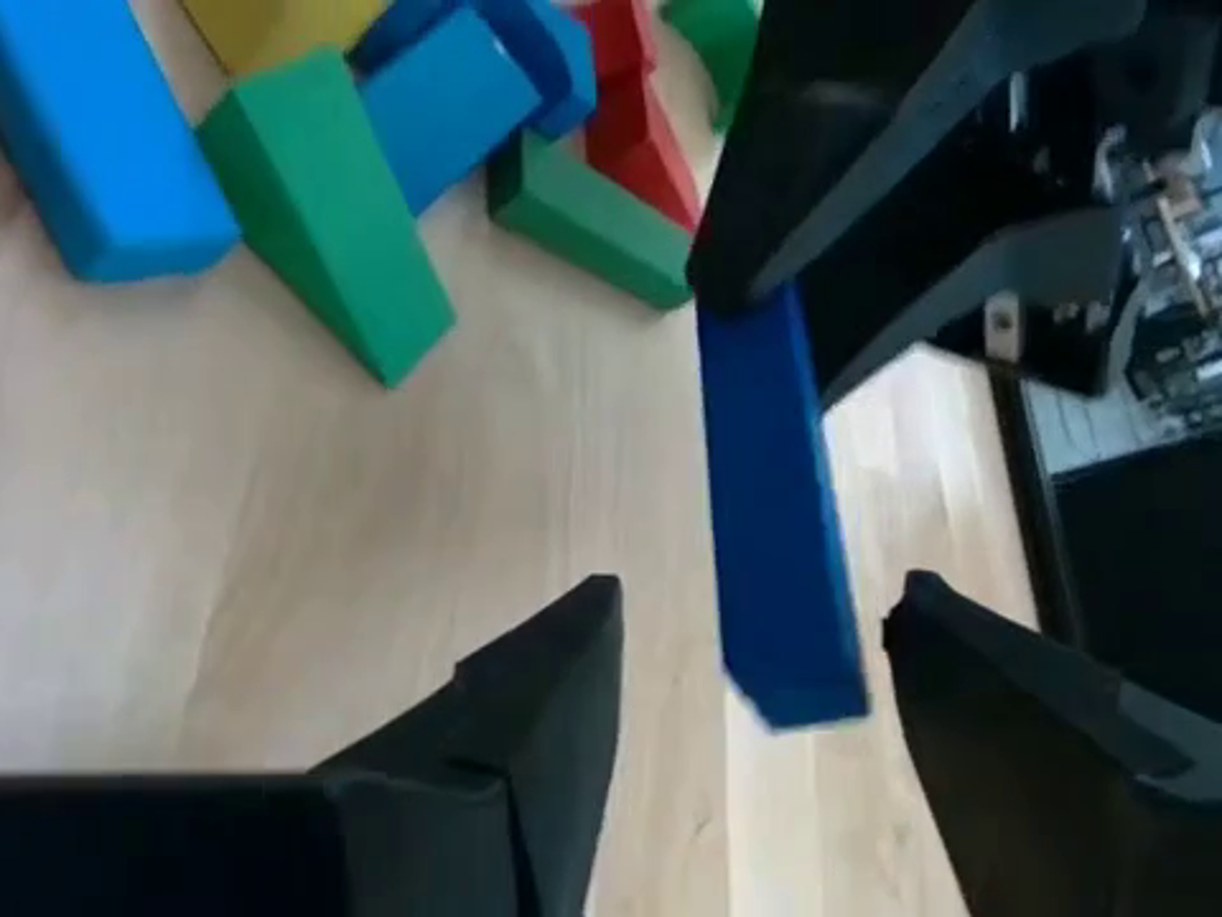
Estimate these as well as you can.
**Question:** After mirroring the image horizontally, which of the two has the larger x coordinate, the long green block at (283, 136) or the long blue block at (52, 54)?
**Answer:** The long blue block.

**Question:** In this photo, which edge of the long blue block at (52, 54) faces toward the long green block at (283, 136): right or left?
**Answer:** Right.

